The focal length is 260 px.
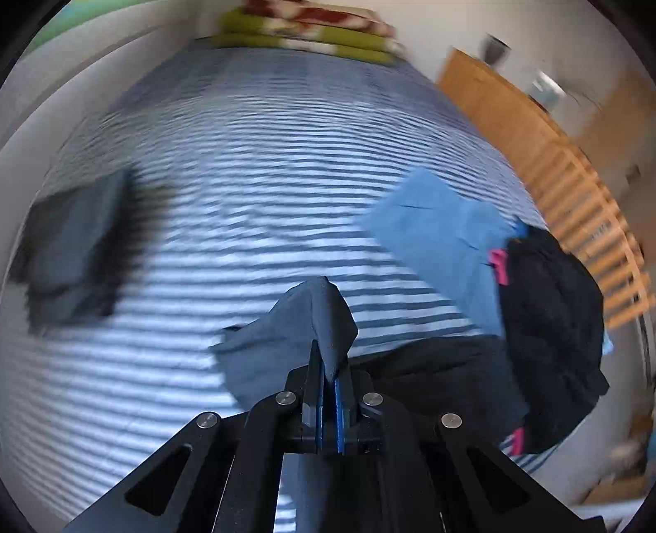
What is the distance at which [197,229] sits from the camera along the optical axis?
37.0 centimetres

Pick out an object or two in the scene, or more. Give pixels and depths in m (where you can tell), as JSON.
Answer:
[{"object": "blue-and-white striped bed", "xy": [252, 171], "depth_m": 0.448}, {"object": "blue garment", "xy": [443, 237], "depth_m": 0.446}, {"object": "wooden slatted rail", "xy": [575, 196]}]

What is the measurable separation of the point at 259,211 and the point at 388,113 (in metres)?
0.56

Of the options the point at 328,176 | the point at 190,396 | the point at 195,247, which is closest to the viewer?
the point at 190,396

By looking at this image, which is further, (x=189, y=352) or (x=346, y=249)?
(x=346, y=249)

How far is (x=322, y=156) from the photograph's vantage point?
503 mm

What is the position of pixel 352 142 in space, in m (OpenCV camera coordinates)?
(0.057, -0.291, 0.552)

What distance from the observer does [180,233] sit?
0.36m

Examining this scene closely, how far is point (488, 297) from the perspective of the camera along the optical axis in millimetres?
409

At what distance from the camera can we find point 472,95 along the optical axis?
89.6 centimetres

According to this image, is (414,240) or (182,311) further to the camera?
(414,240)

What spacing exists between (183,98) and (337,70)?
2.206 ft

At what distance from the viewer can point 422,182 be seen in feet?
1.67

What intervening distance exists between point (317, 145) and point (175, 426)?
56.9 centimetres

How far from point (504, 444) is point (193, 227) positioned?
62.2cm

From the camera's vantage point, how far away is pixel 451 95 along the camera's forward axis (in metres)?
1.05

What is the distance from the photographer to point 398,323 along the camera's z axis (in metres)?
0.36

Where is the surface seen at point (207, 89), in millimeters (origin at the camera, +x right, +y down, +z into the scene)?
(-387, -580, 620)
